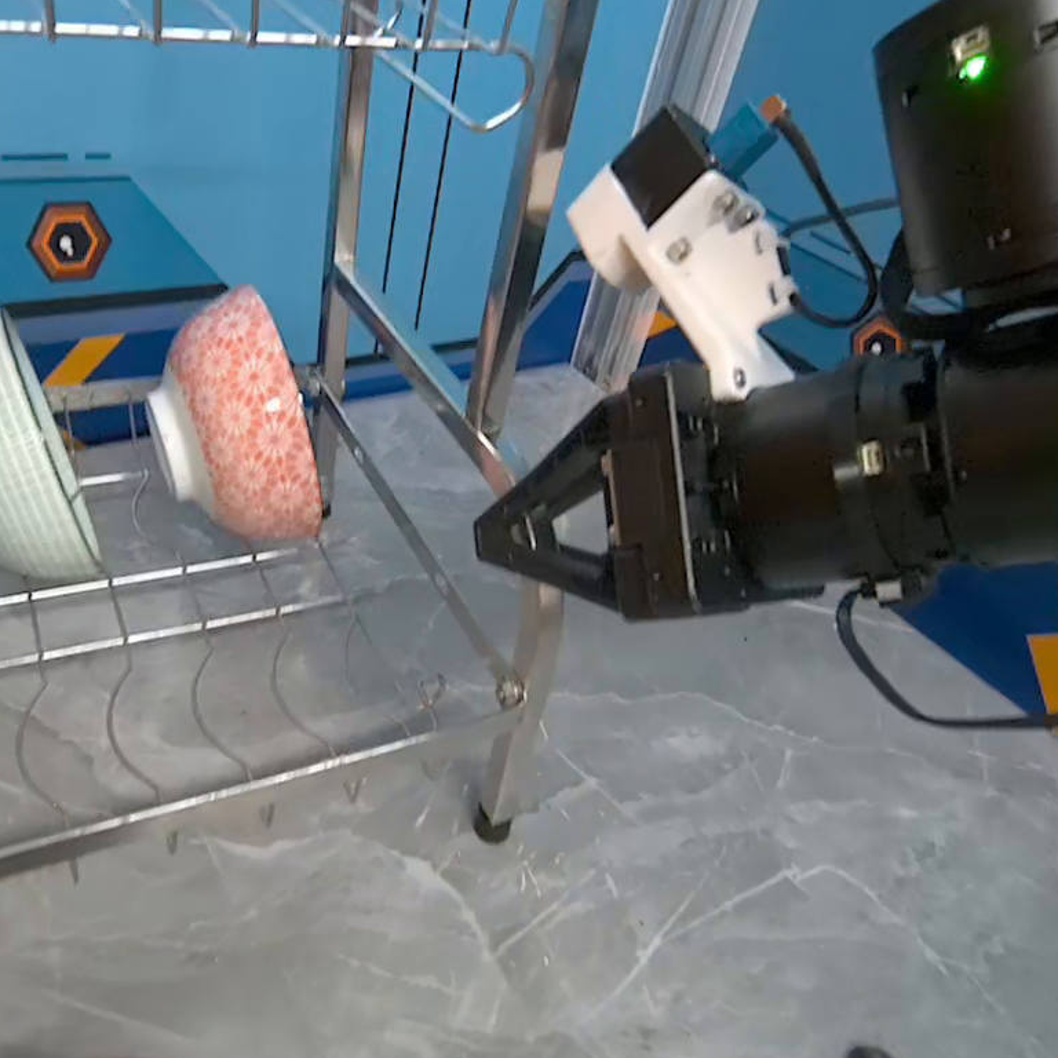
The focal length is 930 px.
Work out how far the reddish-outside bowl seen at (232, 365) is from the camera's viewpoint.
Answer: Approx. 0.394 metres.
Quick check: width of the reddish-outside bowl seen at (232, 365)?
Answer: Approx. 0.047 metres.
